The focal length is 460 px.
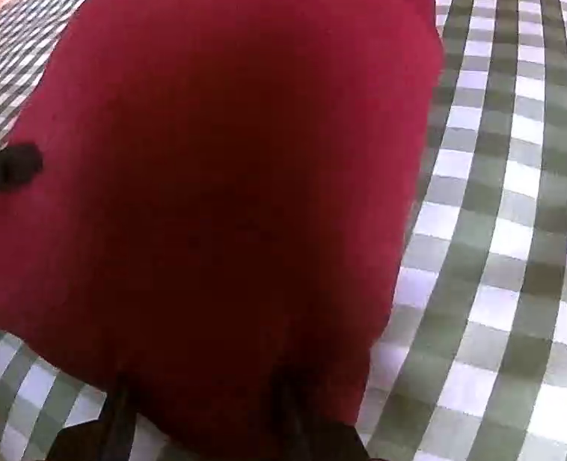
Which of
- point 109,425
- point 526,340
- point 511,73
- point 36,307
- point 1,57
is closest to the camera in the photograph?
point 109,425

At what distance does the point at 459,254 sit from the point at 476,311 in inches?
0.83

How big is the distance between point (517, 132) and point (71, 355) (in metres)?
0.19

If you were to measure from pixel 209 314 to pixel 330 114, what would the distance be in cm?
6.6

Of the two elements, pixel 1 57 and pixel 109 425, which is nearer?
pixel 109 425

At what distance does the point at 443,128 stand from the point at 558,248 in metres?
0.07

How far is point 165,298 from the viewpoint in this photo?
0.13m

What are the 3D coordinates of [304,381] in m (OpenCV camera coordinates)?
(0.006, 0.038, 0.114)

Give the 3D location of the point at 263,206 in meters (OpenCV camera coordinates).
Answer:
(-0.005, -0.007, 0.128)

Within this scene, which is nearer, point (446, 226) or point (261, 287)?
point (261, 287)

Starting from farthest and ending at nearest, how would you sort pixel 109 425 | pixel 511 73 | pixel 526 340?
pixel 511 73 → pixel 526 340 → pixel 109 425

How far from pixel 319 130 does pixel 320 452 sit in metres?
0.08

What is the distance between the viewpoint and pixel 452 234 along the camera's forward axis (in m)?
0.15

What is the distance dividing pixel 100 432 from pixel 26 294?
0.274 ft

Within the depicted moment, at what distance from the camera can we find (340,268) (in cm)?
12.4

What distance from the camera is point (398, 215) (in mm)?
132

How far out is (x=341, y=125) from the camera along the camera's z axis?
12.8cm

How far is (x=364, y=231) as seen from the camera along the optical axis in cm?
12.6

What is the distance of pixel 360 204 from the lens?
5.00 inches

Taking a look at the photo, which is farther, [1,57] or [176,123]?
[1,57]

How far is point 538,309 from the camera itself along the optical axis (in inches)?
4.86

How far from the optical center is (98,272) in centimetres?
13.6

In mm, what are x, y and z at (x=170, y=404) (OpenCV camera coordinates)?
(-32, 50, 122)
